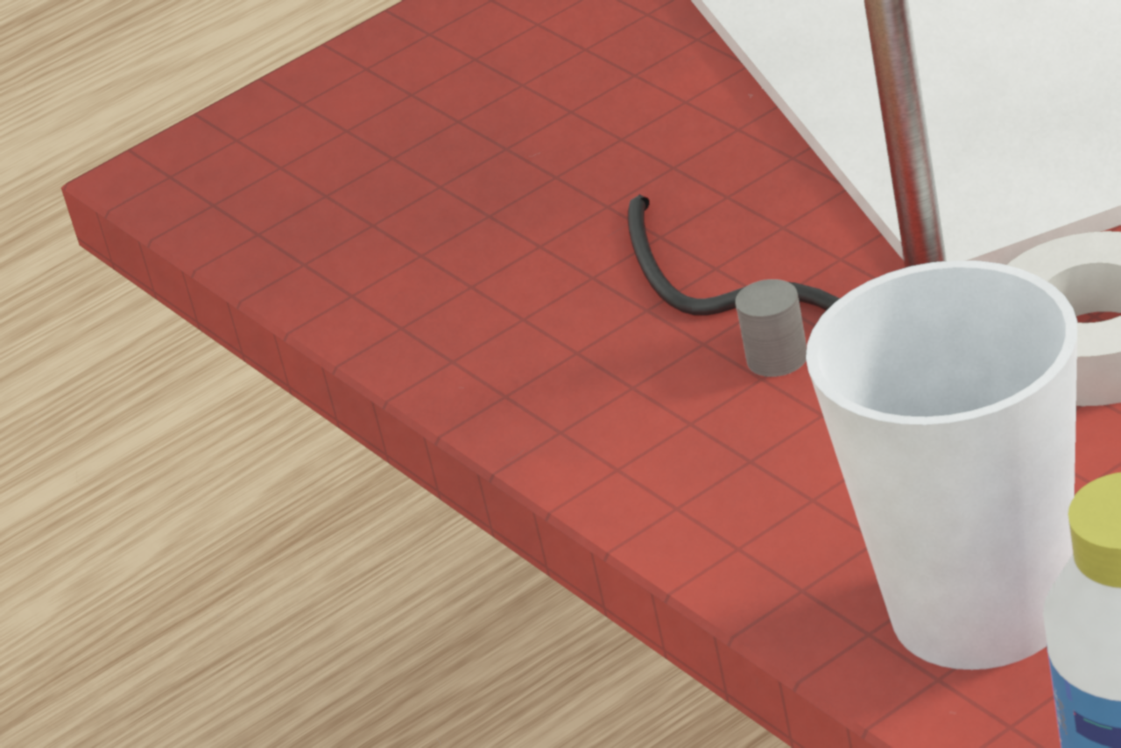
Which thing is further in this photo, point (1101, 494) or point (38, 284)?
point (38, 284)

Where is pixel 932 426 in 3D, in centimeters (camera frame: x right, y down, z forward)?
(9.8, 1.4, 94.4)

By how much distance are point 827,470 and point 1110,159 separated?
17.0 centimetres

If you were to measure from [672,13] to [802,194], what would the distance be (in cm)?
14.0

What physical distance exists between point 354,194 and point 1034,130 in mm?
241

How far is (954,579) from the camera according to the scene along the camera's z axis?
983 mm

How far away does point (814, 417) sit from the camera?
1115mm

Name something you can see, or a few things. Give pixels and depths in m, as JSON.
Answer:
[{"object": "cap", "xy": [772, 328], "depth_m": 1.124}]

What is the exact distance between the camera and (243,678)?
2.06 meters

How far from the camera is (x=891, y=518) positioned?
0.98 metres

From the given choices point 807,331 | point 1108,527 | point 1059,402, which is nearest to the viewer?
point 1108,527

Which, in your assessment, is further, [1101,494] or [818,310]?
[818,310]

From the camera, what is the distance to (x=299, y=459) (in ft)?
7.29

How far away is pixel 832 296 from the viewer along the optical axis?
115.5cm

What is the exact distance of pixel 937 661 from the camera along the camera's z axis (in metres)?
1.01

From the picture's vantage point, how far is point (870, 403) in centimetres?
100.9

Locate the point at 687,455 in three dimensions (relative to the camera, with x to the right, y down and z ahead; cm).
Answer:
(4.0, 2.5, 111.1)

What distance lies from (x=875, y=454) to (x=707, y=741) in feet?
3.29
